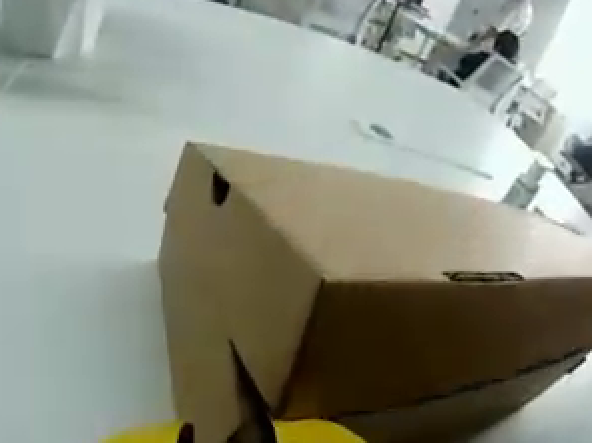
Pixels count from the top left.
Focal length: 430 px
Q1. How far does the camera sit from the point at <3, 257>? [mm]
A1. 215 mm.

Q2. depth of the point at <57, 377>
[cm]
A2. 18.0 cm.

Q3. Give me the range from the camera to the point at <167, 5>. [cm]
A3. 79.3 cm.

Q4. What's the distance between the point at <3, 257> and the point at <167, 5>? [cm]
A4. 75.9 cm.

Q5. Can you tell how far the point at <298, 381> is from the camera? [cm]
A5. 10.1 cm.

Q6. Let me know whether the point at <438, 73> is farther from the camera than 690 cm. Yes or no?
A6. No.

